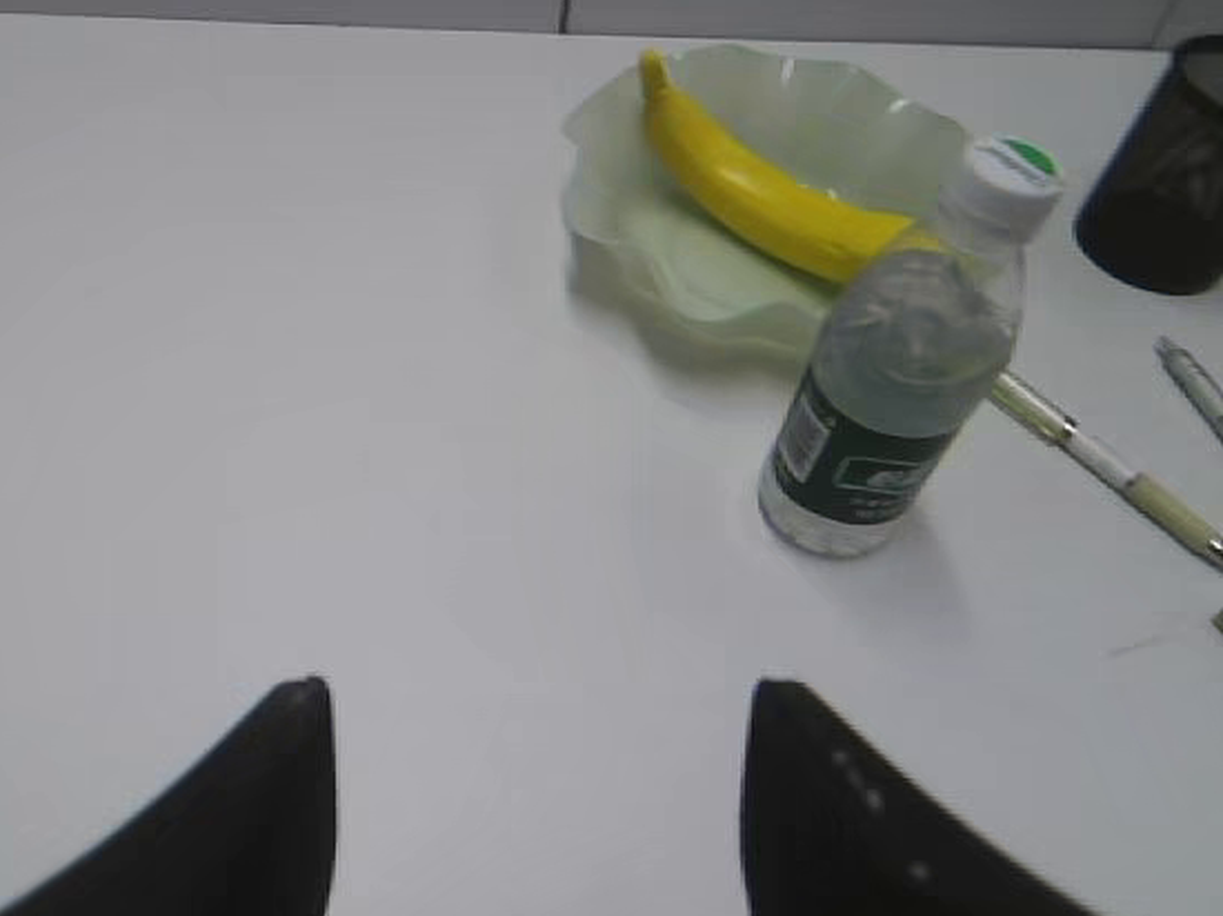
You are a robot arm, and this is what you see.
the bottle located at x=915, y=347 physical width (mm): 57
